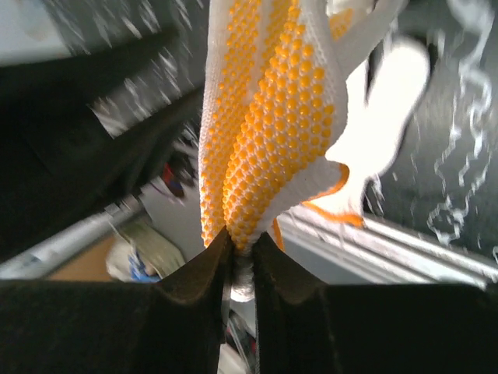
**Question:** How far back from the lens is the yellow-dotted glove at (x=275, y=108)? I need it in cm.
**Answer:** 9.4

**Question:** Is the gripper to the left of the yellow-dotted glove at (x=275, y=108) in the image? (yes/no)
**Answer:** yes

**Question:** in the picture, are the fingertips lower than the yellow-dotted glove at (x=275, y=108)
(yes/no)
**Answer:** yes

